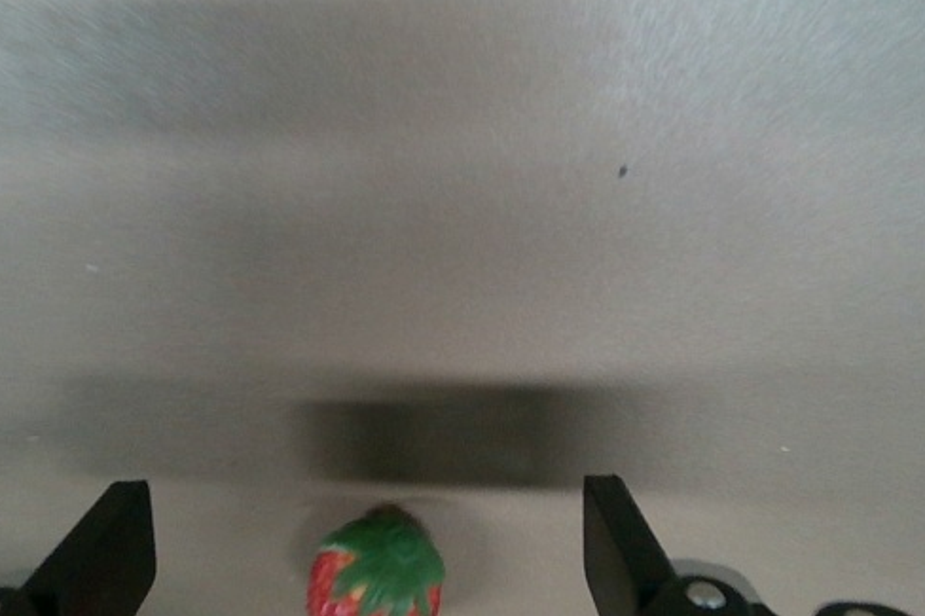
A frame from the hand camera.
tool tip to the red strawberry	1.9 centimeters
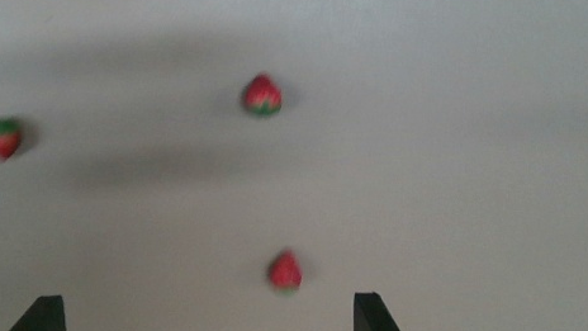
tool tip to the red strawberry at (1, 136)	32.1 centimeters
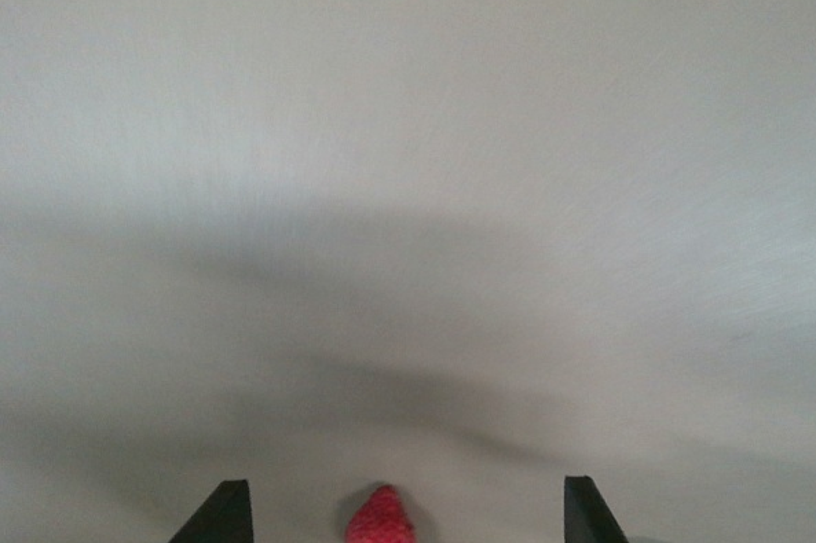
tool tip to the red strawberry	9.5 centimeters
